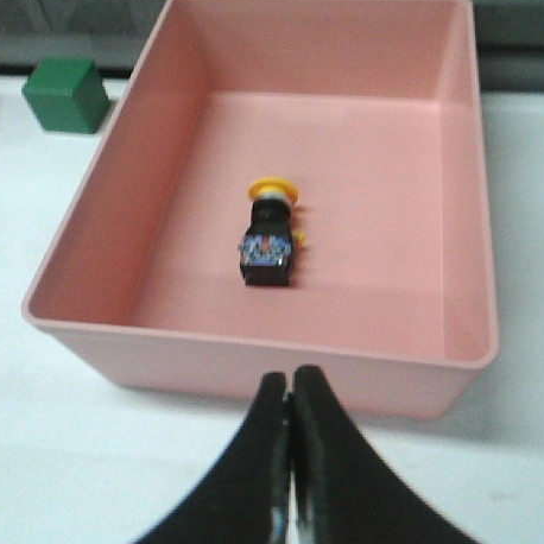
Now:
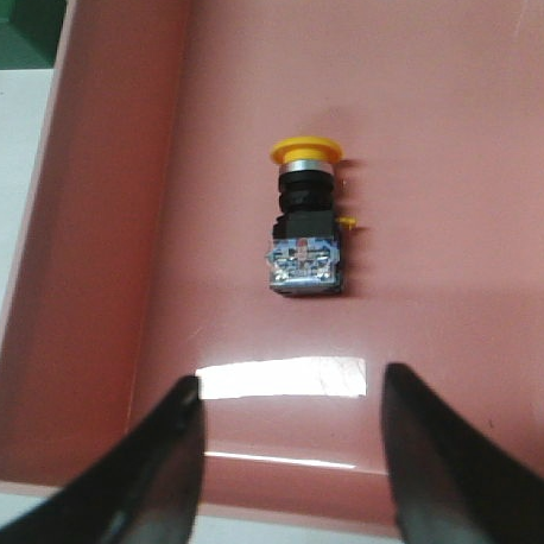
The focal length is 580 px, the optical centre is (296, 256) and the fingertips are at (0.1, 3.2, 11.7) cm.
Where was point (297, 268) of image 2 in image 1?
[260, 256]
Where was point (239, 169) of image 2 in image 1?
[223, 206]
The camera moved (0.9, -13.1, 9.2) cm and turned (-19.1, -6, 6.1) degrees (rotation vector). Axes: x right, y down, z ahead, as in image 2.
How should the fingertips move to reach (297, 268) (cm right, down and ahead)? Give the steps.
Same point in image 1: (260, 256)
Lens distortion: small
Without the rotation = (260, 256) rotated by (19.1, 6, -6.1) degrees = (310, 56)
Shift in y = 56 − 268 = -212 px
Pixels from centre = 56 − 256 = -200 px
Depth = (focal length × move down − pixels from centre × move ahead) / shift = (580 × (-13.1) − (-200) × 9.2) / (-212) = (-7598 − (-1840)) / (-212) = -5758 / (-212) = 27.2 cm
Right of the camera = (x − centre x) × depth / focal length = (297 − 296) × 27.2 / 580 = 0.0 cm
Down from the camera = (y − centre y) × depth / focal length = (268 − 256) × 27.2 / 580 = 0.6 cm
Offset = (right, down, depth) − fingertips = (0.0, 0.6, 27.2) − (0.1, 3.2, 11.7) = (-0.1, -2.6, 15.5) cm
Is that point where the fingertips would close? no
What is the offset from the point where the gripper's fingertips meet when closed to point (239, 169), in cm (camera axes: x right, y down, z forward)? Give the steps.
Same point in image 1: (223, 206)
Lens distortion: small
Without the rotation = (223, 206) rotated by (19.1, 6, -6.1) degrees = (265, 5)
Shift in y = 5 − 169 = -164 px
Pixels from centre = 5 − 256 = -251 px
Depth = (focal length × move down − pixels from centre × move ahead) / shift = (580 × (-13.1) − (-251) × 9.2) / (-164) = (-7598 − (-2309.2)) / (-164) = -5288.8 / (-164) = 32.2 cm
Right of the camera = (x − centre x) × depth / focal length = (239 − 296) × 32.2 / 580 = -3.2 cm
Down from the camera = (y − centre y) × depth / focal length = (169 − 256) × 32.2 / 580 = -4.8 cm
Offset = (right, down, depth) − fingertips = (-3.2, -4.8, 32.2) − (0.1, 3.2, 11.7) = (-3.3, -8.0, 20.5) cm
Is that point where the fingertips would close? no
